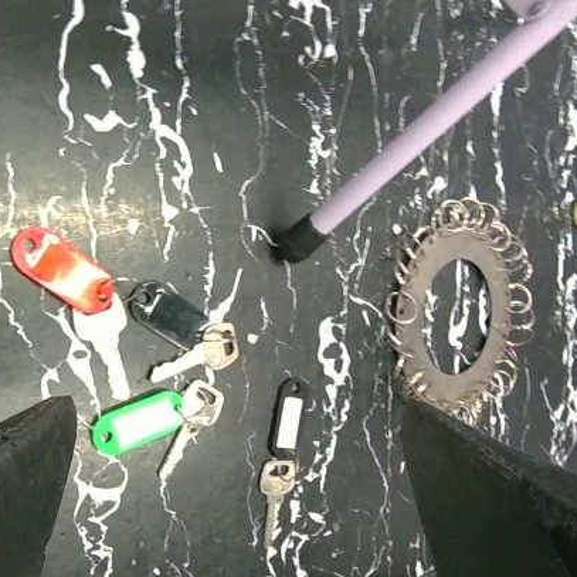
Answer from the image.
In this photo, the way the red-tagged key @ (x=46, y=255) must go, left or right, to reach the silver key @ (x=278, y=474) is right.
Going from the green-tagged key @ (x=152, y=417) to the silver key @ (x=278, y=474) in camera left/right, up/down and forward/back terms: 6.5 cm to the right, 4.0 cm down and 5.3 cm forward.
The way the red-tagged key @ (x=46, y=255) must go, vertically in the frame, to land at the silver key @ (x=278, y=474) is down.
